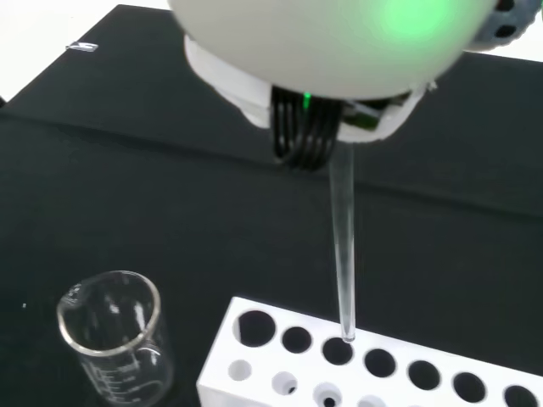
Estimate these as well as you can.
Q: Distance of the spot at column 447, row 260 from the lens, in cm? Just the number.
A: 51.7
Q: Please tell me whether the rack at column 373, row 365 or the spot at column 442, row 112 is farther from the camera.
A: spot at column 442, row 112
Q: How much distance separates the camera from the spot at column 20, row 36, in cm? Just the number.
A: 82.7
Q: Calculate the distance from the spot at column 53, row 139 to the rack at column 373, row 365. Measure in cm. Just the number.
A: 48.6
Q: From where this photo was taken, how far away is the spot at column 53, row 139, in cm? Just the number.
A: 65.3
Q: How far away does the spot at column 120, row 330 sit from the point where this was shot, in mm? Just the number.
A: 425
